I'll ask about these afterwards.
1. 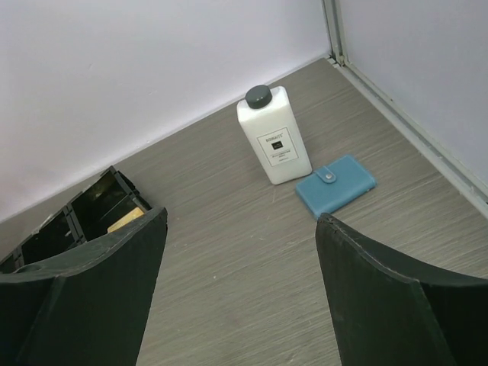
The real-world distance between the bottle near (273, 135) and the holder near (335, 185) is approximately 12.4 cm.
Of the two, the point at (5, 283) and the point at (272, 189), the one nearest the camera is the point at (5, 283).
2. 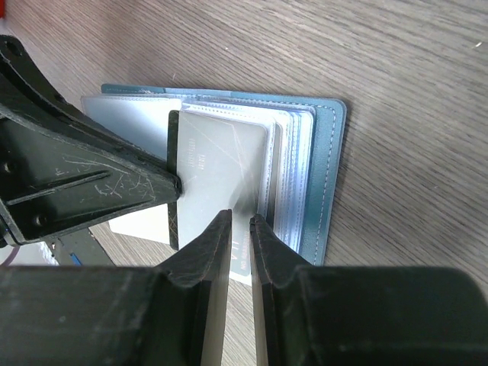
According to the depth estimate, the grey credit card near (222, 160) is 14.9 cm from the camera.
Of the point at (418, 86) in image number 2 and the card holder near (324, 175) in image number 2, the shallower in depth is the point at (418, 86) in image number 2.
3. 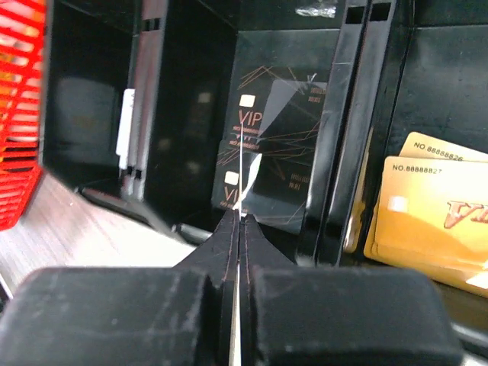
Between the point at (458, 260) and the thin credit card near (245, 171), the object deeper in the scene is the thin credit card near (245, 171).
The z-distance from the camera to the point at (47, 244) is 38.7 cm.
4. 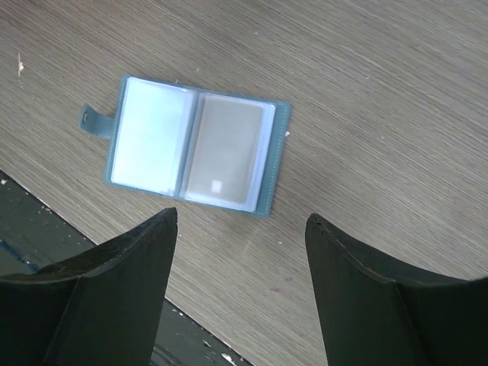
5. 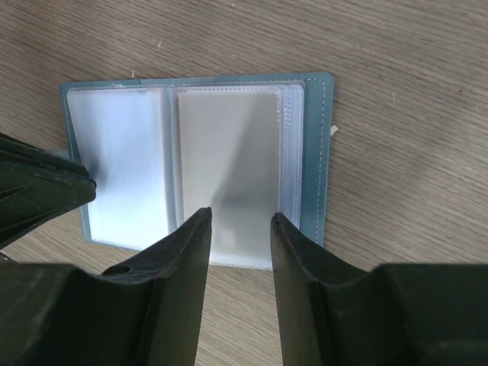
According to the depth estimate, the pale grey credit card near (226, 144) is 15.0 cm from the camera.
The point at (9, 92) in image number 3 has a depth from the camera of 27.4 cm.
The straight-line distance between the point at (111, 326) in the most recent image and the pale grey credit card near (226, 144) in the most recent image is 11.1 cm.
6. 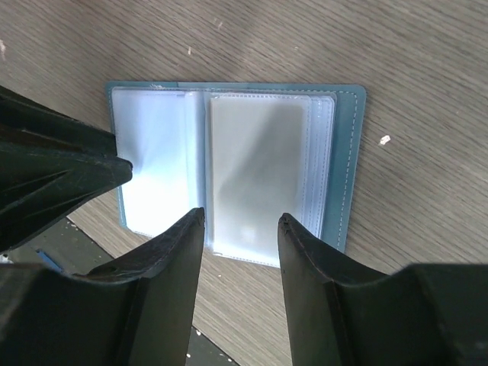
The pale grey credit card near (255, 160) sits 15.8 cm from the camera.
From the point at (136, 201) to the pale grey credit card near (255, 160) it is 9.5 cm.
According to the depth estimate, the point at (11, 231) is 14.8 cm from the camera.
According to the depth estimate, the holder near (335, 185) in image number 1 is 45.8 cm from the camera.
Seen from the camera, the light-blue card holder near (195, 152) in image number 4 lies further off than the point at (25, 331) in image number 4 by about 21.2 cm.
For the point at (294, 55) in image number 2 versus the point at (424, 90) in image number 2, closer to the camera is the point at (424, 90) in image number 2.
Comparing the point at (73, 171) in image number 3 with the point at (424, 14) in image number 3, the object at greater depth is the point at (73, 171) in image number 3.
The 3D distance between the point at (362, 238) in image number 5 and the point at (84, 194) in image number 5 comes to 15.9 cm.
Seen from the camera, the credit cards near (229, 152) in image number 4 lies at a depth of 26.2 cm.
